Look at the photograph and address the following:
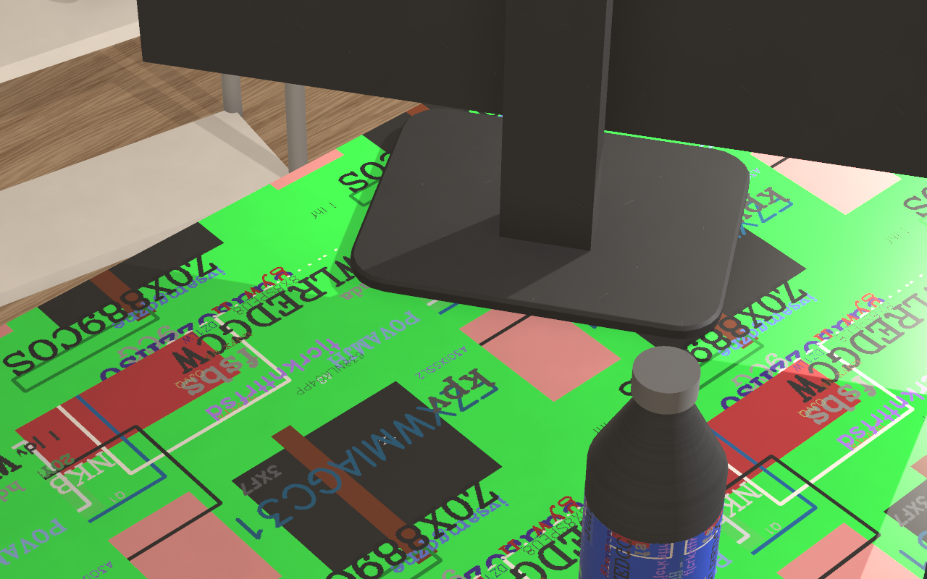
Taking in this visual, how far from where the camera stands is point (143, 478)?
4.018 feet

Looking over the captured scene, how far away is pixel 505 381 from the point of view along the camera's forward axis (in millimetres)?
1283

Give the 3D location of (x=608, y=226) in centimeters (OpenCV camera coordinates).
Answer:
(8.6, -3.7, 136.8)

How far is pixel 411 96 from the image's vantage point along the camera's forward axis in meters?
1.340

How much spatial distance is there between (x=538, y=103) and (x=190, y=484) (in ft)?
0.944

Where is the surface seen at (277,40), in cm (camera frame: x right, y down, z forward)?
(-10.8, -14.5, 133.5)

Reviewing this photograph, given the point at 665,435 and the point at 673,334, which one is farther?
the point at 673,334

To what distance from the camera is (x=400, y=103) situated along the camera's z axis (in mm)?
2608

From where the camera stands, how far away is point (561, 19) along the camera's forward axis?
1.247 m

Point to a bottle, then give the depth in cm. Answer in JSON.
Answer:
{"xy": [655, 480], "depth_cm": 102.2}

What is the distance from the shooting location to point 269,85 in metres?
2.629

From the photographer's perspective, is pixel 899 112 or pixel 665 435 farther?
pixel 899 112

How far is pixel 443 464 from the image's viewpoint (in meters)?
1.235

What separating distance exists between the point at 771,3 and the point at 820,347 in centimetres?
20.2

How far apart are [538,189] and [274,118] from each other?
1.287 m

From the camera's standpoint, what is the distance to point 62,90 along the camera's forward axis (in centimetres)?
261.8

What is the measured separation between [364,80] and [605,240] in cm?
17.0

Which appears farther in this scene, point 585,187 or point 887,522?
point 585,187
